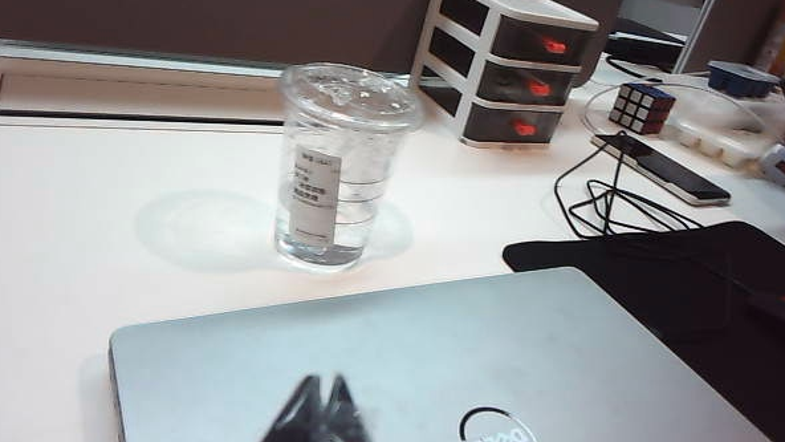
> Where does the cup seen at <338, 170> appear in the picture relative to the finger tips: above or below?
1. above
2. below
1
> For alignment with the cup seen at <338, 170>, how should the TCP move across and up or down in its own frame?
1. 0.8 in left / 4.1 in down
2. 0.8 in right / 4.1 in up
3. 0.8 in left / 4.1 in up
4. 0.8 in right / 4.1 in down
1
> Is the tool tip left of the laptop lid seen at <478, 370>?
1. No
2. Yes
2
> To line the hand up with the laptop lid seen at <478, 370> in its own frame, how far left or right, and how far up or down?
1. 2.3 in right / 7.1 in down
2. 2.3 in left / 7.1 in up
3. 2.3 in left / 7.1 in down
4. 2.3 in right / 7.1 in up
1
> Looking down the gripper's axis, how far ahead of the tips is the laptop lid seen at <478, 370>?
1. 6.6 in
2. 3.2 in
1
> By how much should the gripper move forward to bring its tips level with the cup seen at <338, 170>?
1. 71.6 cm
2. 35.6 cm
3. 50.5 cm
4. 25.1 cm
4
